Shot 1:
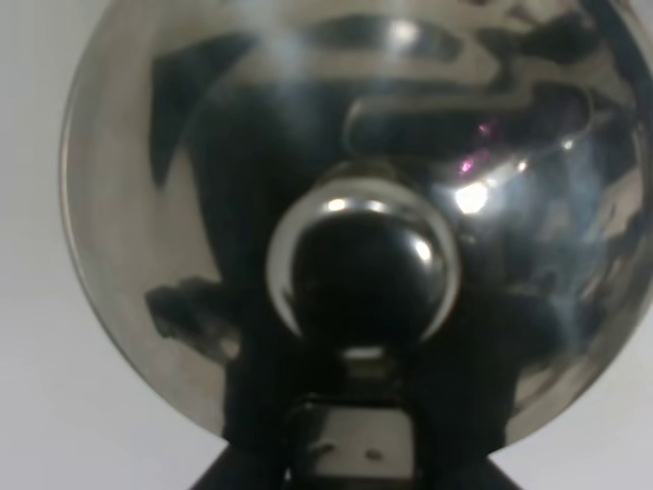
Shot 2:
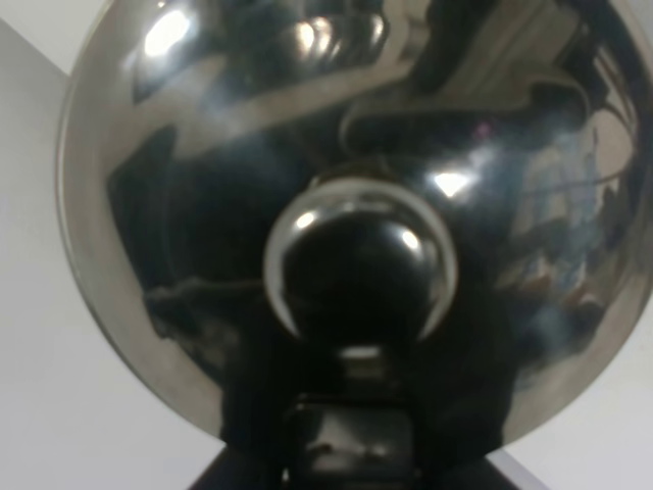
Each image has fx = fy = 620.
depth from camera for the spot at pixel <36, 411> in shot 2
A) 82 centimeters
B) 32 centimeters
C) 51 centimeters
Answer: C
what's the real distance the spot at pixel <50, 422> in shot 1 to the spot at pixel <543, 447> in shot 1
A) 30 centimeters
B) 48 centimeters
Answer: A
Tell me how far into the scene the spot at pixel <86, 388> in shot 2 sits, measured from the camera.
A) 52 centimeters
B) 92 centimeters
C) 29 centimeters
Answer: A
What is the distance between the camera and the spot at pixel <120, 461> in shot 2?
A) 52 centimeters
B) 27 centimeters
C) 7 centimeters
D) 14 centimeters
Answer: A
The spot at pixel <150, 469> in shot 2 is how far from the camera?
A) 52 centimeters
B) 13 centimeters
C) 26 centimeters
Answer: A
